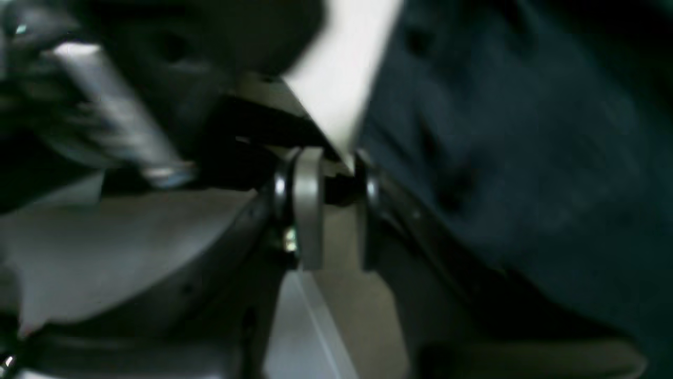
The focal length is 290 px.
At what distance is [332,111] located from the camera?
0.27 m

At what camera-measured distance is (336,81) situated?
10.26 inches

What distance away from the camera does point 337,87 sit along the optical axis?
26.2 cm
